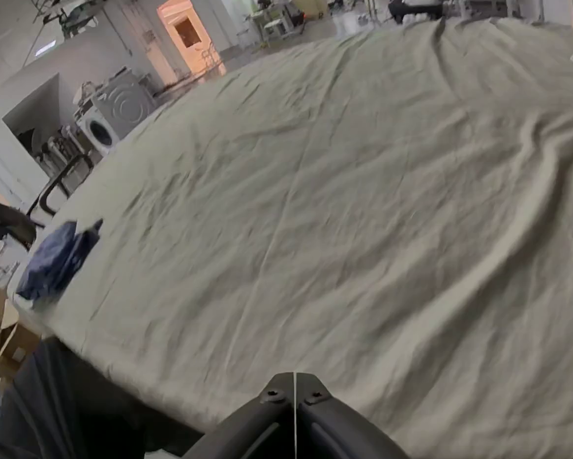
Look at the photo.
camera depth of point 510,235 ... 16.3 centimetres.
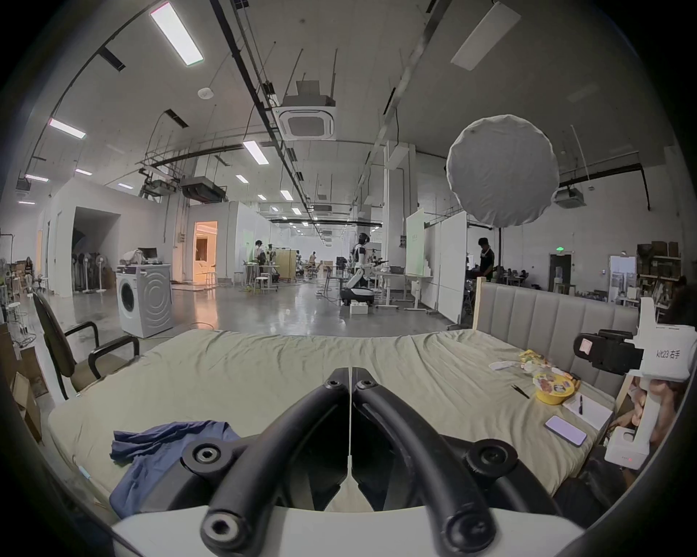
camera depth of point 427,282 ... 425.0 centimetres.
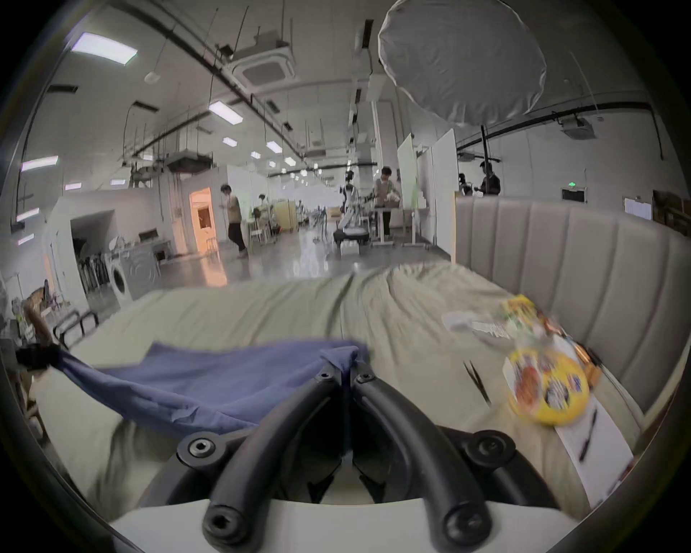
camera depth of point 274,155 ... 629.4 centimetres.
